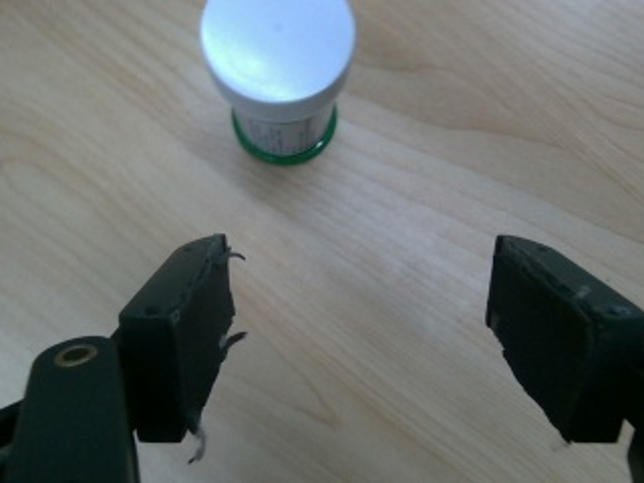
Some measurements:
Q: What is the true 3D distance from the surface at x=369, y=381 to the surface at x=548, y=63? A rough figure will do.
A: approximately 14 centimetres
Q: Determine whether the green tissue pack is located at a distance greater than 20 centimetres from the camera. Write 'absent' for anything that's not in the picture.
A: absent
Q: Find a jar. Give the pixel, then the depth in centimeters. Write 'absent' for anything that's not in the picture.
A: x=278, y=77, 11 centimetres
